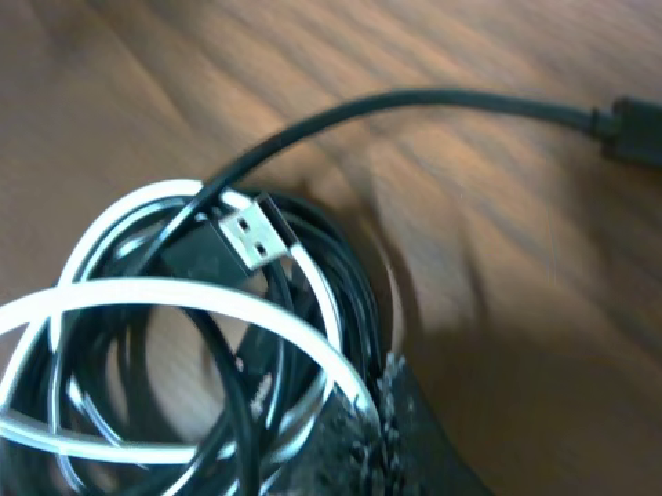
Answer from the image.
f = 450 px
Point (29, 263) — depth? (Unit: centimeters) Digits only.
15

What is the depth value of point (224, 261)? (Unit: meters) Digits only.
0.11

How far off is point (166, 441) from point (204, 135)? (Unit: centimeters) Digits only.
9

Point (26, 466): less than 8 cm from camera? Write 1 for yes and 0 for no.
0

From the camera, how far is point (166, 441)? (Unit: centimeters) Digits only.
12

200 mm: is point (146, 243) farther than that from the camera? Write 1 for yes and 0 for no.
0

